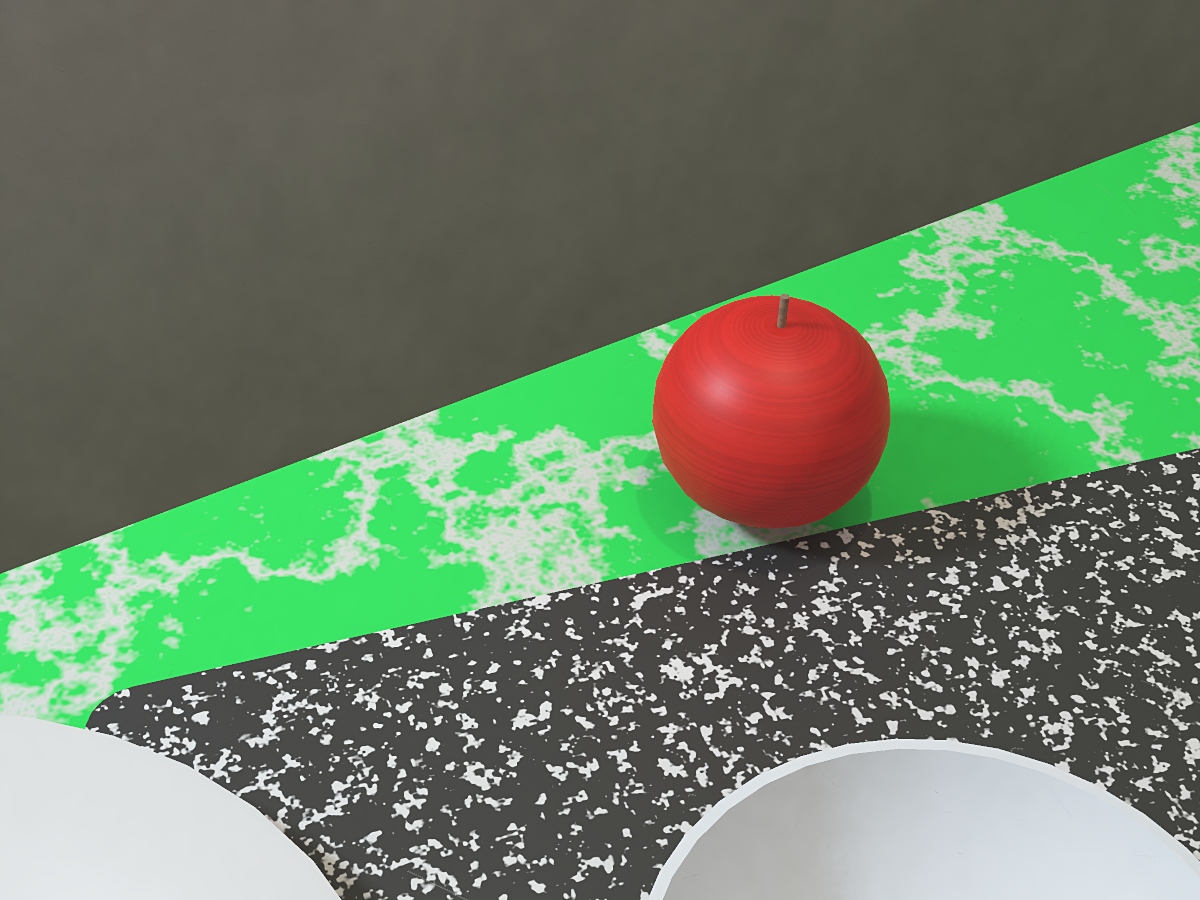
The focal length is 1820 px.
In this image, which is closer: point (63,249) or point (937,677)?
=> point (937,677)
How far off is point (805,852) from whoever took this picture in centimetres?
=> 42.4 centimetres
So how far away from us is point (1147,49) in this picture in centimetres?
=> 126.8 centimetres
How far is point (131,835) from point (805,852) in centimetres?
=> 15.9 centimetres
What distance is point (741,579) from the camera at in centimetres?
=> 52.0 centimetres
what depth is point (885,345) at
I need it in centimetres.
=> 60.6 centimetres
Report the depth value at point (131,835). I need it in centimetres.
=> 43.1 centimetres
Let me check the distance from point (741,579) to point (937,677). I need it in centimetres.
=> 6.3 centimetres
